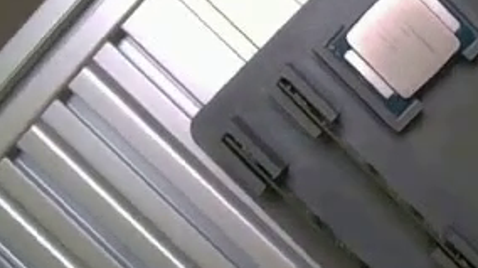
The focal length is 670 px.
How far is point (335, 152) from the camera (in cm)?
32.2
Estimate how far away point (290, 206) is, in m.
0.327
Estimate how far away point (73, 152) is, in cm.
33.6
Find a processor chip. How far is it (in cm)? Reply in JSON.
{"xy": [406, 42], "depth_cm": 30.4}
